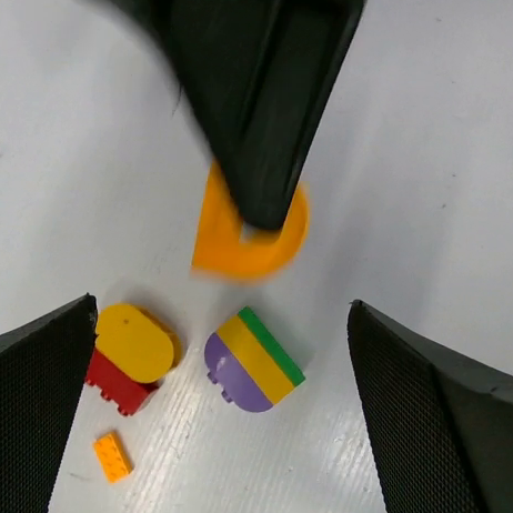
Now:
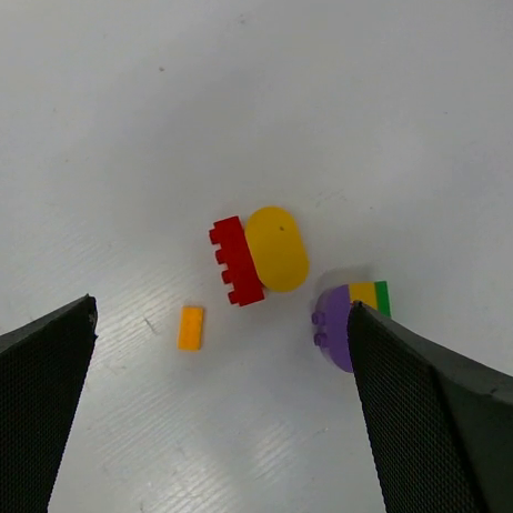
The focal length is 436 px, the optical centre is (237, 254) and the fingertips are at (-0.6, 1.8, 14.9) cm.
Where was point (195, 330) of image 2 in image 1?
[115, 457]
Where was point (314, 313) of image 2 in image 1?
[209, 372]
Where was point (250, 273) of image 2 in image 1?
[123, 380]
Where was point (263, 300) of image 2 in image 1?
[150, 394]
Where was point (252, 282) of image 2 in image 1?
[129, 387]
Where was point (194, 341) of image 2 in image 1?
[120, 467]
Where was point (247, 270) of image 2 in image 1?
[118, 379]
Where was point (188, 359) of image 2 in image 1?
[125, 486]
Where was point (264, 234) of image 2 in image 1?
[114, 336]
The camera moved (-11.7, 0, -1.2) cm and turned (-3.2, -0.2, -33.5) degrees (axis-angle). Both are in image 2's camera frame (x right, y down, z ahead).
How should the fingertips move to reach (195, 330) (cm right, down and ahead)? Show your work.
In image 1: (115, 457)
Lens distortion: small
Without the rotation = (115, 457) rotated by (3.2, 0.2, 33.5) degrees = (36, 332)
Shift in x = 36 − 195 = -159 px
Pixels from centre = 36 − 237 = -201 px
Depth = (focal length × move right − pixels from centre × move ahead) ÷ shift = (436 × (-11.7) − (-201) × (-1.2)) ÷ (-159) = (-5101.2 − 241.2) ÷ (-159) = -5342.4 ÷ (-159) = 33.6 cm
Right of the camera = (x − centre x) × depth ÷ focal length = (195 − 237) × 33.6 ÷ 436 = -3.2 cm
Down from the camera = (y − centre y) × depth ÷ focal length = (330 − 254) × 33.6 ÷ 436 = 5.9 cm
Offset = (right, down, depth) − fingertips = (-3.2, 5.9, 33.6) − (-0.6, 1.8, 14.9) = (-2.6, 4.1, 18.7) cm
Would the fingertips close on that exact spot? no
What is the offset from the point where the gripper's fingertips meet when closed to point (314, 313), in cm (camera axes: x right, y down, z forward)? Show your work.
In image 1: (209, 372)
Lens distortion: small
Without the rotation = (209, 372) rotated by (3.2, 0.2, 33.5) degrees = (158, 314)
Shift in x = 158 − 314 = -156 px
Pixels from centre = 158 − 237 = -79 px
Depth = (focal length × move right − pixels from centre × move ahead) ÷ shift = (436 × (-11.7) − (-79) × (-1.2)) ÷ (-156) = (-5101.2 − 94.8) ÷ (-156) = -5196 ÷ (-156) = 33.3 cm
Right of the camera = (x − centre x) × depth ÷ focal length = (314 − 237) × 33.3 ÷ 436 = 5.9 cm
Down from the camera = (y − centre y) × depth ÷ focal length = (313 − 254) × 33.3 ÷ 436 = 4.5 cm
Offset = (right, down, depth) − fingertips = (5.9, 4.5, 33.3) − (-0.6, 1.8, 14.9) = (6.5, 2.7, 18.4) cm
Would the fingertips close on that exact spot? no
